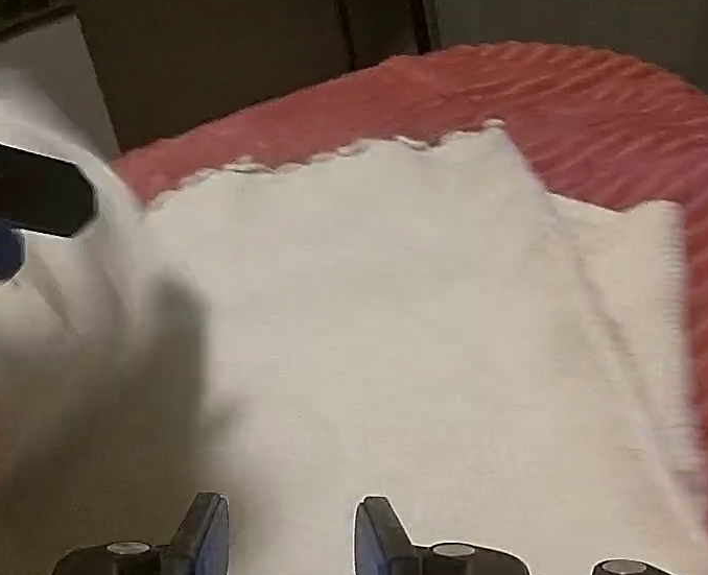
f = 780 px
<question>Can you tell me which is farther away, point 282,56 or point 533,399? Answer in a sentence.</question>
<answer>In terms of distance to the camera, between point 282,56 and point 533,399 the larger belongs to point 282,56.</answer>
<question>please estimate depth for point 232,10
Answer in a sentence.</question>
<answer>The estimated depth of point 232,10 from the camera is 1706 millimeters.</answer>
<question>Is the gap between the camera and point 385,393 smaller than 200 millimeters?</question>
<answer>no</answer>
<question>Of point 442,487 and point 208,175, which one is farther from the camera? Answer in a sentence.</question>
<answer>Looking at point 208,175 and point 442,487, the one further back is point 208,175.</answer>
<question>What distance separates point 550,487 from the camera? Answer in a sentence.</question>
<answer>Seen from the camera, point 550,487 lies at a depth of 208 millimeters.</answer>
